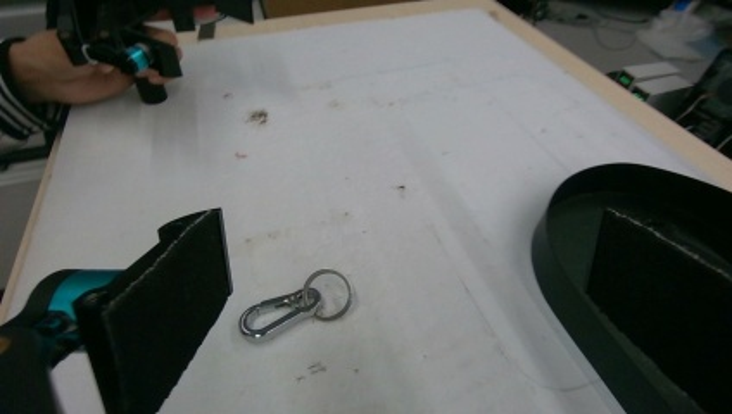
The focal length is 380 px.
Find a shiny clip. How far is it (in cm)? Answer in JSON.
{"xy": [290, 301], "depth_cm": 22.1}
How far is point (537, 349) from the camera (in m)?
0.208
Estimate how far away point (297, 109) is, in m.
0.360
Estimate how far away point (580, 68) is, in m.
0.459
